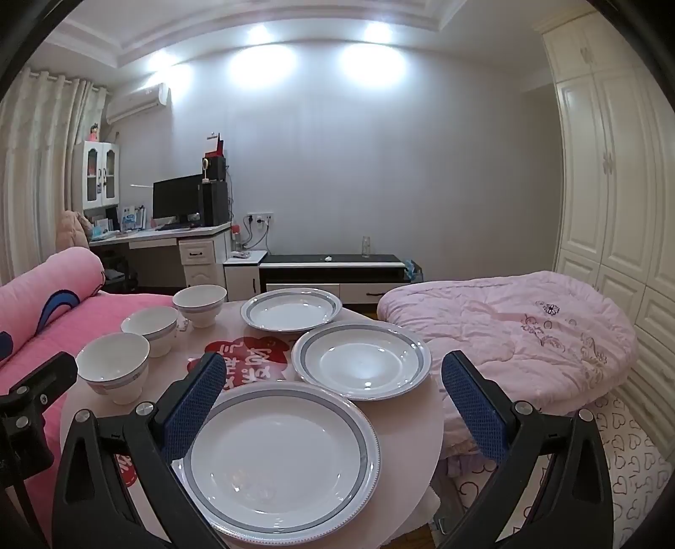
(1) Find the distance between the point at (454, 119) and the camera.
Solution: approximately 5.7 feet
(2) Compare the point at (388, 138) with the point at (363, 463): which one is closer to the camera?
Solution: the point at (363, 463)
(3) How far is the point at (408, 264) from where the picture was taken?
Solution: approximately 6.2 feet
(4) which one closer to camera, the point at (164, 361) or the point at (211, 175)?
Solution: the point at (164, 361)
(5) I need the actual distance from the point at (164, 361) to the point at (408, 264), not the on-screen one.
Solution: approximately 5.9 feet
